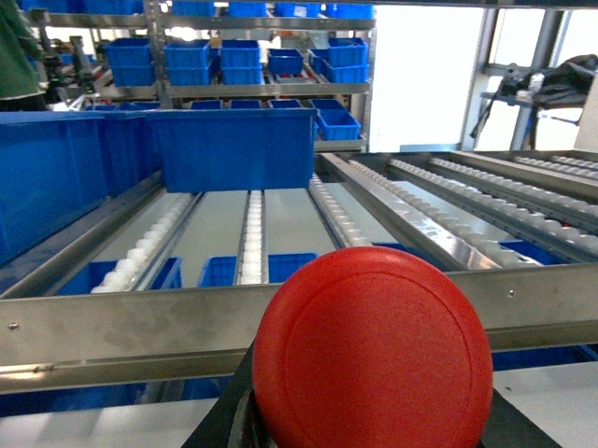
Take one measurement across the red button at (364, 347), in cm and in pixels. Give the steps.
Actual span ≈ 4.1 cm
Edge pixels: (254, 347), (488, 347)
Span in pixels = 488 - 254 = 234 px
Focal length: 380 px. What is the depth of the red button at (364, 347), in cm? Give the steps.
Distance = focal length · actual span / span in pixels = 380 · 4.1 / 234 = 6.7 cm
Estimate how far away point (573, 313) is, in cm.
40.1
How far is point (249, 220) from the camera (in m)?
0.632
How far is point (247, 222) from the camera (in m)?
0.623
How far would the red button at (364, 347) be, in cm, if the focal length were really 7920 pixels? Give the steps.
Distance = focal length · actual span / span in pixels = 7920 · 4.1 / 234 = 138.8 cm
